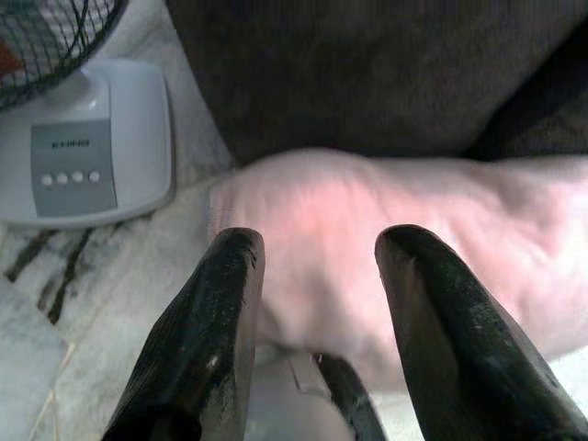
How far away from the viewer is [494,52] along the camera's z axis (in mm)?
215

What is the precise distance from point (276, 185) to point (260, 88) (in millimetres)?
68

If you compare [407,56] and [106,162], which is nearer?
[407,56]

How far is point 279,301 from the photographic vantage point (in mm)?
205

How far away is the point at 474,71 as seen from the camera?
0.749 feet

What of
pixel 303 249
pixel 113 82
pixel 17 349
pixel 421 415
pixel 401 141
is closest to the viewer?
pixel 421 415

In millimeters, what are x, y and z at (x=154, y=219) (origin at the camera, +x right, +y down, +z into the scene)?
(-203, 2, 537)

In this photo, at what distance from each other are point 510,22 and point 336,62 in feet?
0.301

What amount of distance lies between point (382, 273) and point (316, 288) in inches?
3.98

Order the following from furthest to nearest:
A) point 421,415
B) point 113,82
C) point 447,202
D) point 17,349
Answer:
point 113,82, point 17,349, point 447,202, point 421,415

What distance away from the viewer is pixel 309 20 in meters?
0.183

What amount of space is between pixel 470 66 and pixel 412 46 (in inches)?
1.86

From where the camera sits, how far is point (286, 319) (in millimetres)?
209

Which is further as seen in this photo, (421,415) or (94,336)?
(94,336)

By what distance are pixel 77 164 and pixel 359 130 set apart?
0.398 m

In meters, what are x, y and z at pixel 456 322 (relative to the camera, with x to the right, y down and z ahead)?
(0.026, 0.017, 0.061)

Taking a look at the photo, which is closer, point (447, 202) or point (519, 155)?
point (447, 202)

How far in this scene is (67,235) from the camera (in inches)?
20.40

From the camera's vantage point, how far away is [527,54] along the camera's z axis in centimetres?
22.4

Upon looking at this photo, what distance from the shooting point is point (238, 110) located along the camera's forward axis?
25.2 cm

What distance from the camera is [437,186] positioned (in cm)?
25.1

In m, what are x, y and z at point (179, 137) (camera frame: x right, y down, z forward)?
(-0.180, -0.125, 0.577)

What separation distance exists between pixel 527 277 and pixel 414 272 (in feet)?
0.606
